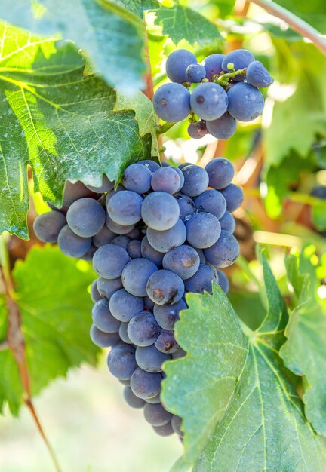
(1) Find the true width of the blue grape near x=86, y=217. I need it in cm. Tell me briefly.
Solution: 1.5 centimetres, roughly.
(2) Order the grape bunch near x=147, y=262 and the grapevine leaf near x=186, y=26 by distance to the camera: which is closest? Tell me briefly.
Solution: Closer: the grape bunch
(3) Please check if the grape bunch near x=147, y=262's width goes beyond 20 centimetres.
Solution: No
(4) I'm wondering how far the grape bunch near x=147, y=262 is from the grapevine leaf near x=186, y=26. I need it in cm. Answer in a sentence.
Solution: I get 11.4 centimetres.
